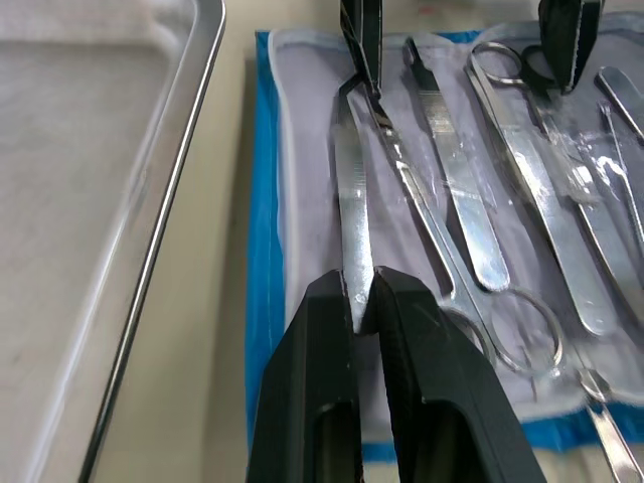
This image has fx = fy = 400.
> Distance between the spot at pixel <157, 123> and the spot at pixel <69, 362> please
(in centimeters) Just the number.
9.5
> Find the distance between the spot at pixel <301, 116> and the spot at pixel <62, 34>. (in centimeters) Just the number.
13.6
> Where along the depth axis is the spot at pixel <327, 104>, counting from the camera? (in centimeters) Just the number.
14.7
> is the spot at pixel <62, 34> behind the spot at pixel <21, 190> depth-wise
Yes.
> How far off is the spot at pixel <327, 104> from the spot at pixel <21, 190>? (in centimeters) Just the number.
12.0
> Do you think the spot at pixel <69, 362> or the spot at pixel <120, 222> is closer to the camera?
spot at pixel <69, 362>
> please estimate depth for the spot at pixel <157, 123>
(in centimeters) Just the number.
15.9
> What's the distance to the spot at pixel <301, 116> from the camera position? (in centimeters) Just the number.
14.3
